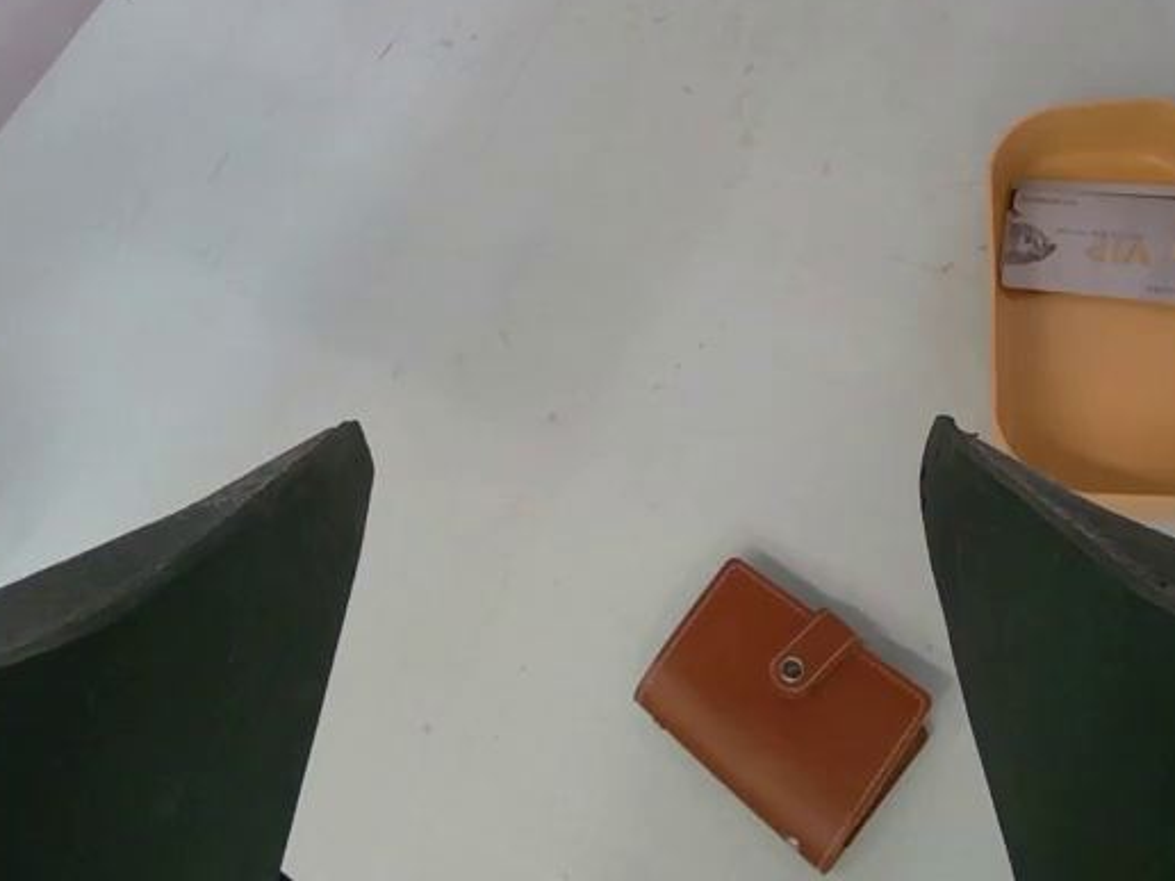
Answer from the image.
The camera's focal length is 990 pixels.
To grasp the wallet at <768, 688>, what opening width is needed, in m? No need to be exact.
0.10 metres
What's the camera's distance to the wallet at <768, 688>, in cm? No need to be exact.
41 centimetres
